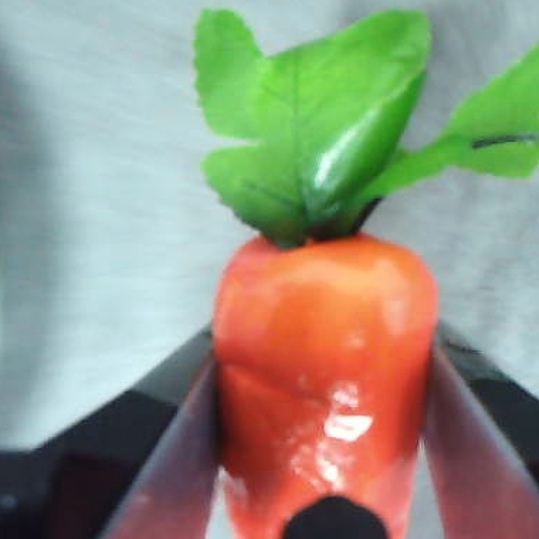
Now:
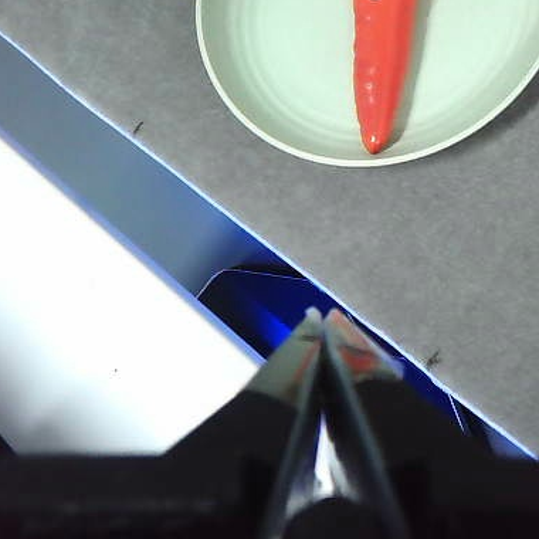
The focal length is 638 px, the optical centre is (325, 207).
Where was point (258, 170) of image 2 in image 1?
out of view
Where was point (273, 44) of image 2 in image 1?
out of view
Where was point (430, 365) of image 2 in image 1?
out of view
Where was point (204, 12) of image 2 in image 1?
out of view
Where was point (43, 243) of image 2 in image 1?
out of view
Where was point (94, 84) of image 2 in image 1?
out of view
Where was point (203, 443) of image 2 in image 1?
on the gripper
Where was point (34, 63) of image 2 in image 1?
out of view
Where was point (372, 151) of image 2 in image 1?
out of view
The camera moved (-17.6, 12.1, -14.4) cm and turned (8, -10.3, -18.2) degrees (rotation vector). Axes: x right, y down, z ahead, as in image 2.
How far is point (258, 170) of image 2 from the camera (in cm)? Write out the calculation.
Match in image 1: out of view, so can't triangulate
Estimated depth ≈ 36.4 cm
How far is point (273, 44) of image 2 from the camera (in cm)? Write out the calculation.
Match in image 1: out of view, so can't triangulate
Estimated depth ≈ 37.1 cm
